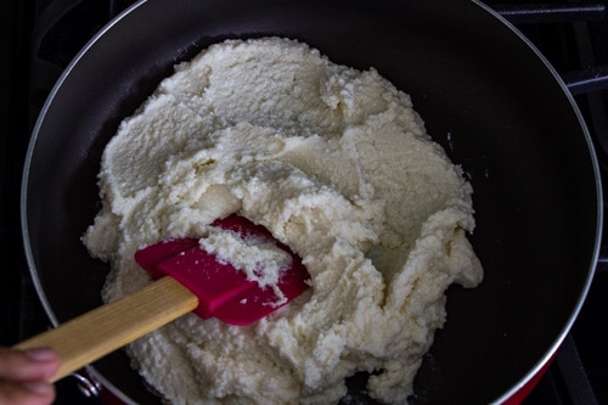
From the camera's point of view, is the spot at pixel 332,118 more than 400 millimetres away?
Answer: Yes.
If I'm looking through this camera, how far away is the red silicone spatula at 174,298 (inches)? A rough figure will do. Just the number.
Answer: 22
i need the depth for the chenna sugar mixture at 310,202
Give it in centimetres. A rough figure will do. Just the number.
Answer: 61
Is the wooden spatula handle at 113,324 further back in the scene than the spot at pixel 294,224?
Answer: No.
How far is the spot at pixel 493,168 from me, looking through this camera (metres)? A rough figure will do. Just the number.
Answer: 0.67
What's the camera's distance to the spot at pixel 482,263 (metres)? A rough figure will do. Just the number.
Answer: 0.66
